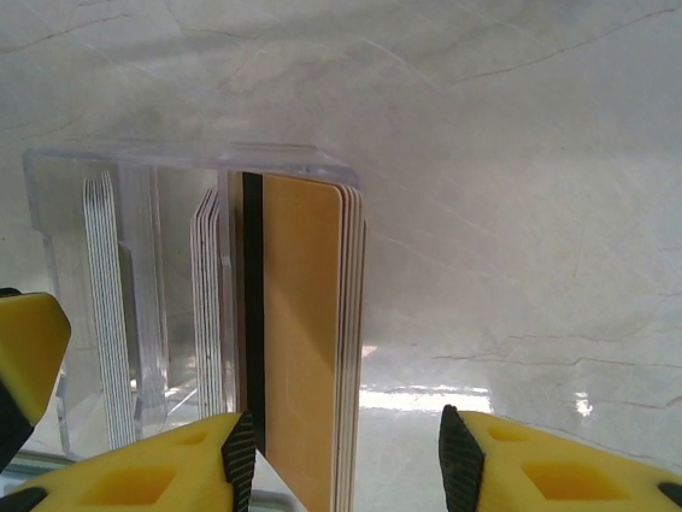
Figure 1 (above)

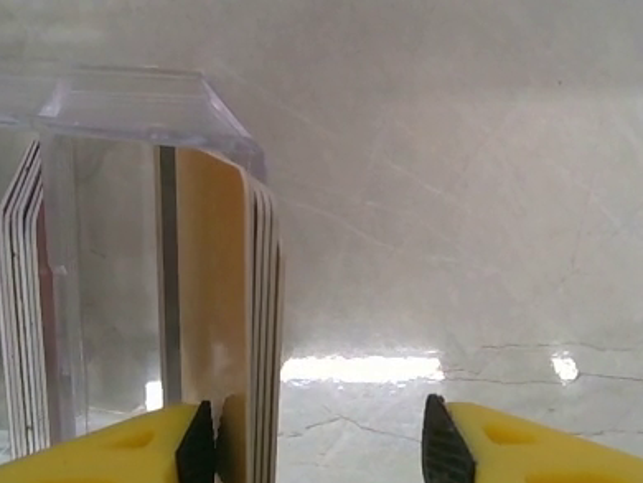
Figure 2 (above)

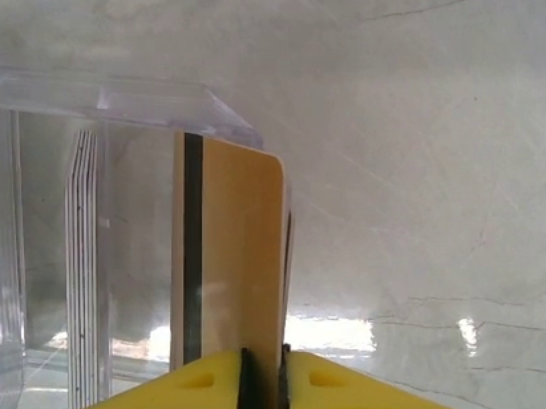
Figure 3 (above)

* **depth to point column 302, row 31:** 0.152 meters
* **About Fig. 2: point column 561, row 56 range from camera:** 0.141 meters
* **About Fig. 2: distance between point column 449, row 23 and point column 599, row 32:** 0.033 meters
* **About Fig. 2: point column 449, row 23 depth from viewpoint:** 0.140 meters
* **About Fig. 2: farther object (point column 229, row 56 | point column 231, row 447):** point column 229, row 56
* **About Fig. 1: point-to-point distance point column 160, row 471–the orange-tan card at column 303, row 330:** 0.060 meters
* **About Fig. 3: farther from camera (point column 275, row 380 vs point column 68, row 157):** point column 68, row 157
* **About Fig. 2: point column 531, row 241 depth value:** 0.156 meters
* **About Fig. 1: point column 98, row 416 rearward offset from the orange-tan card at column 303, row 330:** 0.084 meters
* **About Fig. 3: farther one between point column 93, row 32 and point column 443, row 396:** point column 443, row 396
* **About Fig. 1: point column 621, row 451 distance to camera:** 0.173 meters
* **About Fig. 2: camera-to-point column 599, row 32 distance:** 0.139 meters
